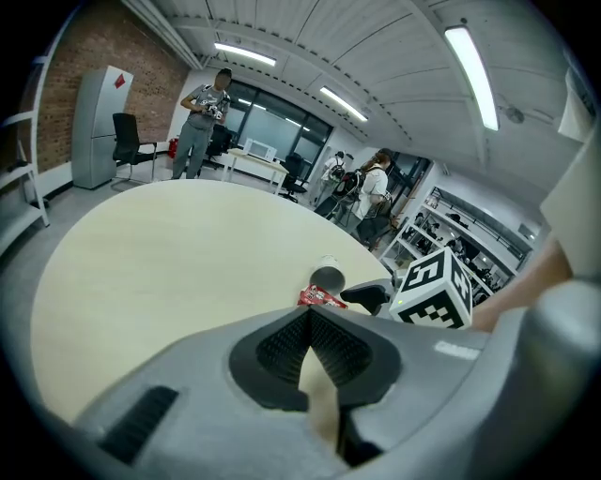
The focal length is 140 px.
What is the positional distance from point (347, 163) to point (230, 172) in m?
3.512

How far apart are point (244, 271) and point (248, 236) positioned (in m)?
0.121

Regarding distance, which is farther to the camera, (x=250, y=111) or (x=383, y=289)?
(x=250, y=111)

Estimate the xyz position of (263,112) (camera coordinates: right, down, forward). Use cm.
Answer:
(-125.6, -371.2, 329.8)

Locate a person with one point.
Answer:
(205, 116)

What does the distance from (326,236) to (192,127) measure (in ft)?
6.837

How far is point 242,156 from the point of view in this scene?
1.817 meters

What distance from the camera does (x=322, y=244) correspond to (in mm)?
507

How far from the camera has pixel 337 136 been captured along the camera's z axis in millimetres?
4021

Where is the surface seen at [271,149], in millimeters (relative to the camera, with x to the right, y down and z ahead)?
(-570, -1488, 2120)

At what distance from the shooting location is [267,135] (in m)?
3.703

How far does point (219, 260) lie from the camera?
9.74 inches

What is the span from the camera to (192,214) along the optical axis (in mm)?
311

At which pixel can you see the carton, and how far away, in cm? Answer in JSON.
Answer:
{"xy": [323, 298], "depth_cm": 25.6}

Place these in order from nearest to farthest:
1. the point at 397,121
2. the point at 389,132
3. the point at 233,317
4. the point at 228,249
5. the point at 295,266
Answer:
the point at 233,317, the point at 228,249, the point at 295,266, the point at 397,121, the point at 389,132

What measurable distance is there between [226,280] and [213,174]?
359.2 cm

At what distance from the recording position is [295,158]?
296.7 cm

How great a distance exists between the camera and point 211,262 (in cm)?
23.3

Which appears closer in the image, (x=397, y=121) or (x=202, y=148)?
(x=202, y=148)
